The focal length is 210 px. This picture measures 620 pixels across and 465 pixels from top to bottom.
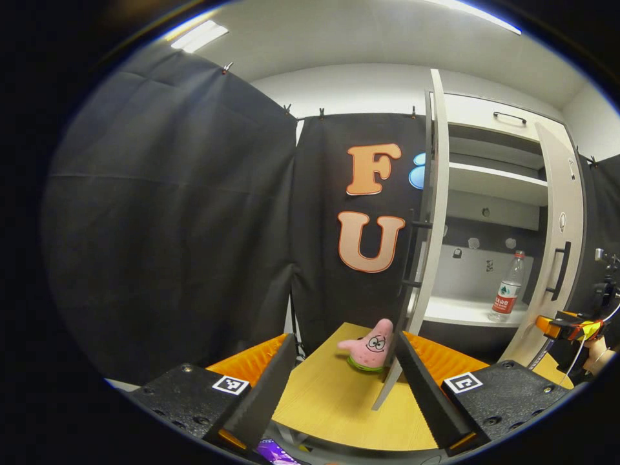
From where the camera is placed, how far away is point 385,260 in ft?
2.963

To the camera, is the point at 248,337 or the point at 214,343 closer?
the point at 214,343

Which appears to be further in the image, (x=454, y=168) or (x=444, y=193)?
(x=454, y=168)

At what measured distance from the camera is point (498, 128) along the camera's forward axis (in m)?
0.328

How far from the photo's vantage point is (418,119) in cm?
86.9

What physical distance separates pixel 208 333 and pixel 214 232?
436 millimetres

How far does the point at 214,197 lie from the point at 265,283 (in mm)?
503

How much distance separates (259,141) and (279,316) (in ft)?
3.210

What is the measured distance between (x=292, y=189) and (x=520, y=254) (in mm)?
1063

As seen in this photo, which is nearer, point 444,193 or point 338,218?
point 444,193

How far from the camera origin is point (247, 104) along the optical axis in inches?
30.20

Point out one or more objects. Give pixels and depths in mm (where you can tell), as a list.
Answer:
- bottle (508, 287): 319 mm
- wooden table (332, 400)
- cabinet shelf (455, 311): 442 mm
- pink plush toy (370, 347): 553 mm

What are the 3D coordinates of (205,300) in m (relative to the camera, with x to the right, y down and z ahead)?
(-0.393, 0.274, 0.653)

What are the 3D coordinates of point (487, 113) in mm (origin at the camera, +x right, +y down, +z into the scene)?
(504, -423, 338)

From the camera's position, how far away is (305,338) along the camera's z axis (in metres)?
1.089

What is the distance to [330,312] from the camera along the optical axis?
3.436 feet

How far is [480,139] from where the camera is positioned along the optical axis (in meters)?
0.430

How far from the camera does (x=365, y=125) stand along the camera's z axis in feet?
3.309
